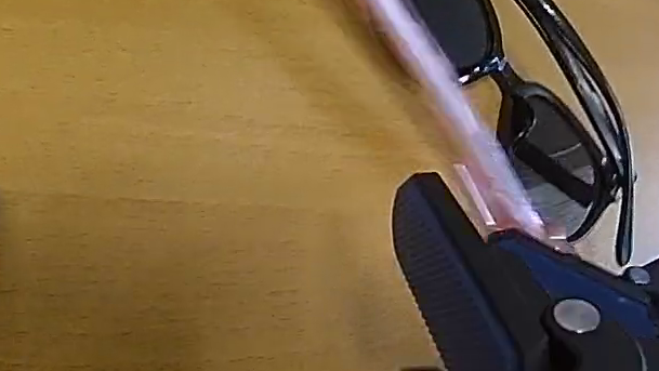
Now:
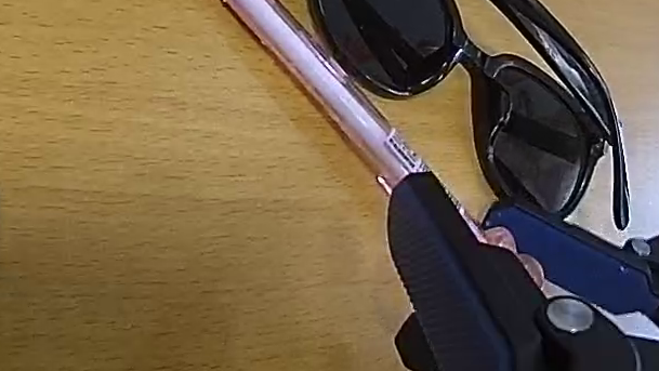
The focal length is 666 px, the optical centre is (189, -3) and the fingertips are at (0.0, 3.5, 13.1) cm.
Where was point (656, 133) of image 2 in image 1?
out of view
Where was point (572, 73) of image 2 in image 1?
[593, 97]
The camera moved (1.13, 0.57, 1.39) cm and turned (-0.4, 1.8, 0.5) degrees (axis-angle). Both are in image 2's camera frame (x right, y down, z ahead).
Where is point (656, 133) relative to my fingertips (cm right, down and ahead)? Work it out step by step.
Match in image 1: out of view, so can't triangulate
Depth ≈ 25.4 cm
Right of the camera ≈ 22.1 cm
Down from the camera ≈ 6.4 cm
From the fingertips = (right, down, depth) - fingertips = (22.1, 6.4, 25.4) - (0.0, 3.5, 13.1) = (22.1, 2.9, 12.3) cm
If I closed now, would that point be between the fingertips? no
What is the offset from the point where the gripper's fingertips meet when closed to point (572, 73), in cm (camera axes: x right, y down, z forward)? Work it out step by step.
Match in image 1: (593, 97)
Lens distortion: large, but it mostly cancels out here
With the camera's turn undone = (593, 97) rotated by (0.4, -1.8, -0.5) degrees = (565, 87)
Disparity in y = 87 - 73 = 14 px
Pixels from centre = 87 - (-3) = 90 px
Depth = (focal length × move down - pixels from centre × move ahead) / disparity = (666 × 0.57 - 90 × 1.39) / 14 = (379.62 - 125.1) / 14 = 254.52 / 14 = 18.2 cm
Right of the camera ≈ 11.9 cm
Down from the camera ≈ 2.4 cm
From the fingertips = (right, down, depth) - fingertips = (11.9, 2.4, 18.2) - (0.0, 3.5, 13.1) = (11.9, -1.1, 5.1) cm
If I closed now, would that point be between the fingertips? no
